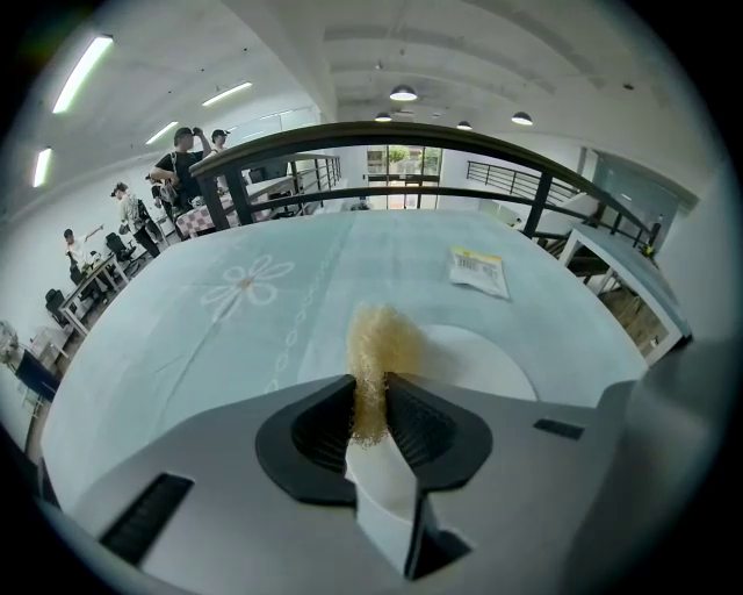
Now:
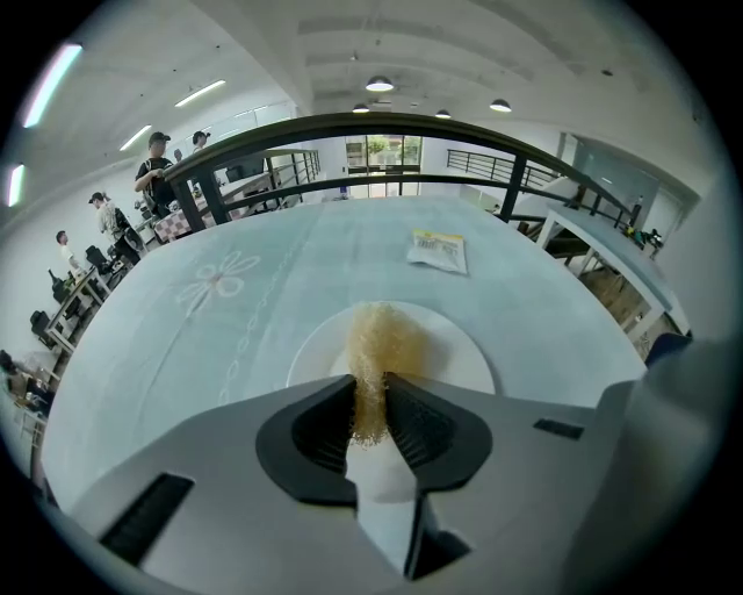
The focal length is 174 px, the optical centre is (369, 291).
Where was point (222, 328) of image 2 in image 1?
[255, 340]
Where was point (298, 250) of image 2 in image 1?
[335, 260]
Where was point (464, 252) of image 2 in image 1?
[503, 274]
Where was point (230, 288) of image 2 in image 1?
[262, 296]
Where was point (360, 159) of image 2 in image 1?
[380, 167]
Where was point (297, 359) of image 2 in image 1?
hidden
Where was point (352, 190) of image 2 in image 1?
[371, 198]
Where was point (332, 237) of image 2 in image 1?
[369, 249]
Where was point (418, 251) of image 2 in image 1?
[460, 271]
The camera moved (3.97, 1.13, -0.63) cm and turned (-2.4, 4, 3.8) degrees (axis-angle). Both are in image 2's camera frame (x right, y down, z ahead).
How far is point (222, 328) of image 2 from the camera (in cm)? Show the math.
Same point in image 1: (255, 340)
Lens distortion: too large to triangulate
Depth ≈ 16.4 cm
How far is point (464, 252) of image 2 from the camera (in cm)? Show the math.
Same point in image 1: (503, 274)
Lens distortion: too large to triangulate
Depth ≈ 25.3 cm
